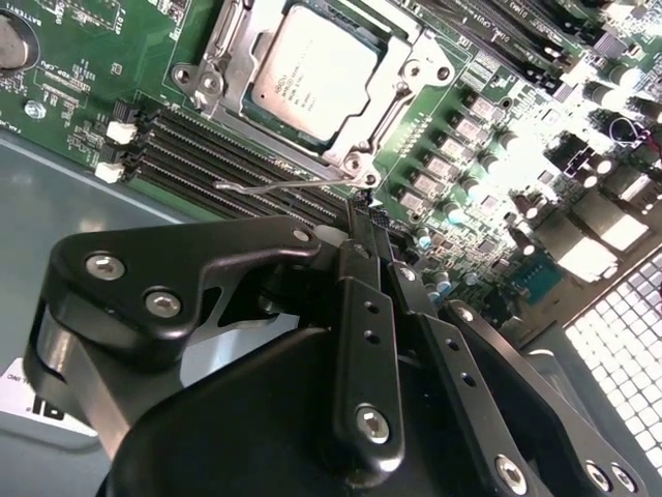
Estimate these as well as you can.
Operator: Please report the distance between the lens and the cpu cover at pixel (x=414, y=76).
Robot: The depth is 16.7cm.
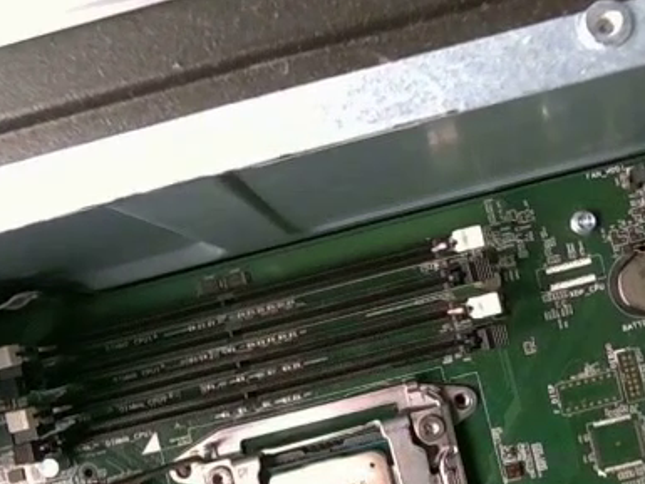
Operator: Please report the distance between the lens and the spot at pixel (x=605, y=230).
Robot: The depth is 21.0cm.
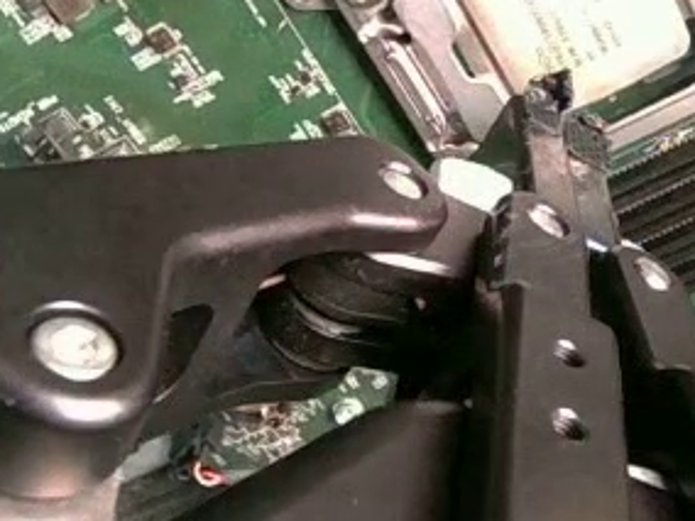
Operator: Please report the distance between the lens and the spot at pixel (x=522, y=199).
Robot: The depth is 12.4cm.
